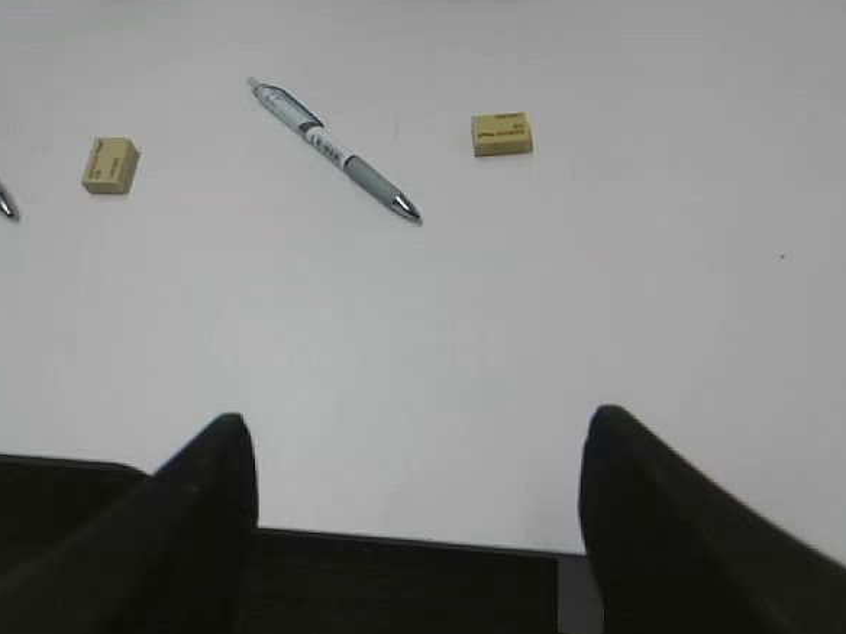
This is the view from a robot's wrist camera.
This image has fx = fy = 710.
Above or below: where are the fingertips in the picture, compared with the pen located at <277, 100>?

Below.

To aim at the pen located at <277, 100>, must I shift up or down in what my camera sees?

Up.

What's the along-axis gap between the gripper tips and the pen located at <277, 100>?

Roughly 13.6in.

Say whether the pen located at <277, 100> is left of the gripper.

Yes.

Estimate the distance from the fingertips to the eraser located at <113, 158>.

Roughly 14.1in.

